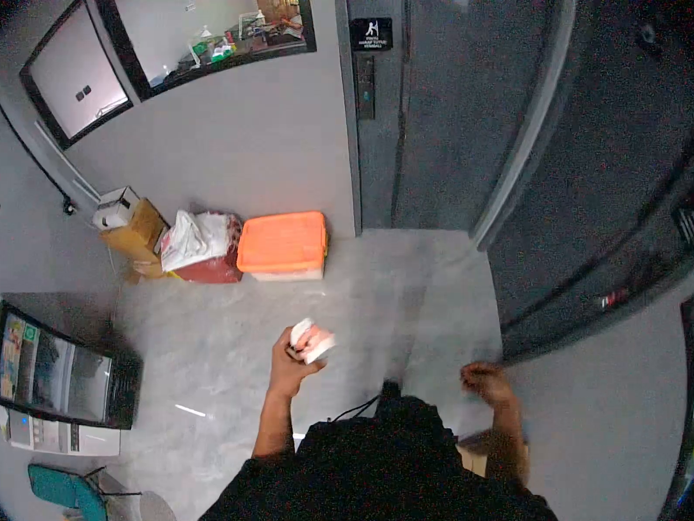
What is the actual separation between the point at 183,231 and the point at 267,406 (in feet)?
4.115

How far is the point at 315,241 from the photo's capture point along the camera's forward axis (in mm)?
1462

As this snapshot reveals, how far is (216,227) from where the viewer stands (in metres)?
1.410

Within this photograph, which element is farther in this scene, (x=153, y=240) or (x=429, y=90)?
(x=153, y=240)

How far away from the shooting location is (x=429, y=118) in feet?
3.419

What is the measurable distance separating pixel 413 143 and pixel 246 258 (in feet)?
3.580

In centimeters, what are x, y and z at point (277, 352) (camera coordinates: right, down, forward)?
(-12.7, 16.8, 45.8)

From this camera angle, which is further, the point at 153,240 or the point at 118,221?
the point at 153,240

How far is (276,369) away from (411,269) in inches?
49.98

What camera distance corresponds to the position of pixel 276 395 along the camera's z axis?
0.407 meters

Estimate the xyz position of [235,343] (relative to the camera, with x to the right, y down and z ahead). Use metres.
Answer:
(-0.706, 0.524, 1.544)

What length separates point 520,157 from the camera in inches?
40.69

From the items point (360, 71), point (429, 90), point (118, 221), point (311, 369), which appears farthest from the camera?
point (118, 221)

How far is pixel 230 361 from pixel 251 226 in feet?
2.946

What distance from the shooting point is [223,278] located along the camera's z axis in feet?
4.779

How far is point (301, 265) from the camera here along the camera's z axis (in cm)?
148.2

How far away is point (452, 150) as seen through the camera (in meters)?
1.174

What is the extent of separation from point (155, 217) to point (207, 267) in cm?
52.5

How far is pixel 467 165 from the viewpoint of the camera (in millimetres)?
1217

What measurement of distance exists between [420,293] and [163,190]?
1.657 m

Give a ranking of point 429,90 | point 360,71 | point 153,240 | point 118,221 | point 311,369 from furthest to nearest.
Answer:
1. point 153,240
2. point 118,221
3. point 429,90
4. point 360,71
5. point 311,369

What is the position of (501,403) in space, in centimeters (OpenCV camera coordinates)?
(31.7, 28.3, 41.9)

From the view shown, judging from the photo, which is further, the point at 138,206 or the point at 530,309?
the point at 138,206
